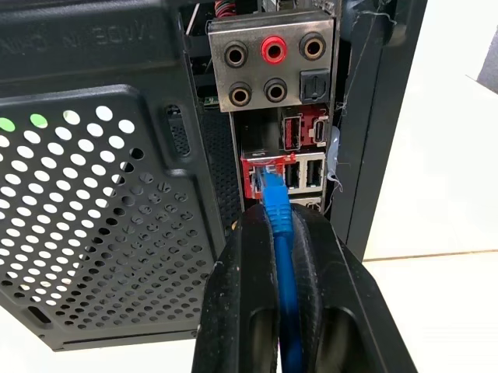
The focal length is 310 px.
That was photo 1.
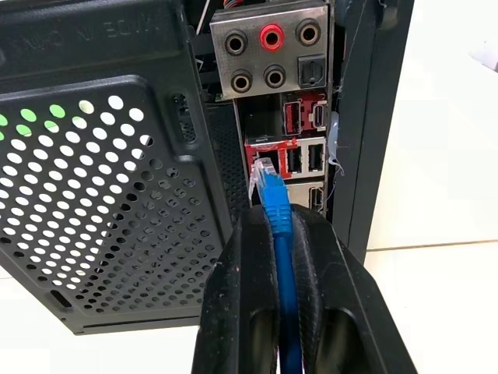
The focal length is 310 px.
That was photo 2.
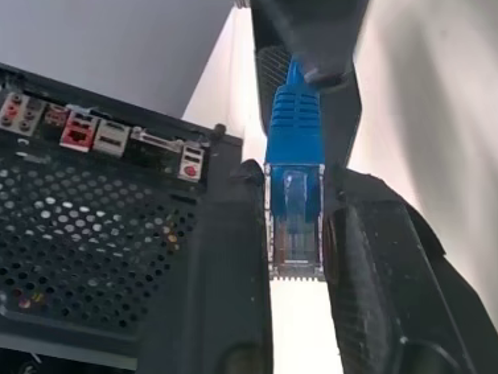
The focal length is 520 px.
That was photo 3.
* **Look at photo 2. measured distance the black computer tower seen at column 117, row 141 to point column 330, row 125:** 8.2 centimeters
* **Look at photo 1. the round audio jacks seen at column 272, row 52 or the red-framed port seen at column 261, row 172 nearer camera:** The round audio jacks
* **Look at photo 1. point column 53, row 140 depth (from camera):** 10.3 centimeters
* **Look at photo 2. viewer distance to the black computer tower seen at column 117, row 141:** 11.5 centimeters
